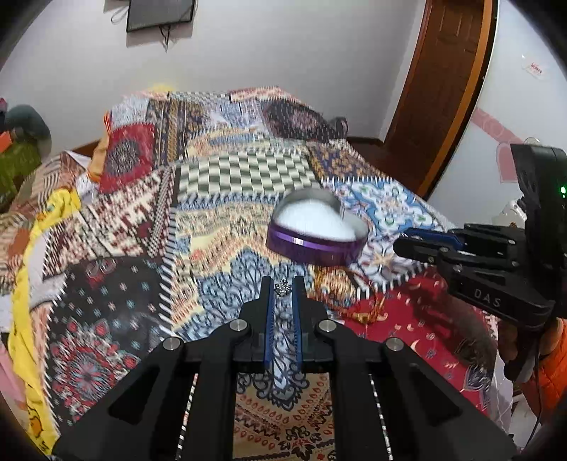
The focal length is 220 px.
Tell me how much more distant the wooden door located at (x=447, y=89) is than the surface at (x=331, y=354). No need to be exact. 1061 millimeters.
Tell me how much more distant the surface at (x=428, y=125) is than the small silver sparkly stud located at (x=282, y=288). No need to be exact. 1261 millimeters.
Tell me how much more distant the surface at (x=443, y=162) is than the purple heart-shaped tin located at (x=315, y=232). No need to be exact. 744 millimeters.
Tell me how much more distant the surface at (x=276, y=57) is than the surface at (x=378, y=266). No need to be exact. 932 millimeters.
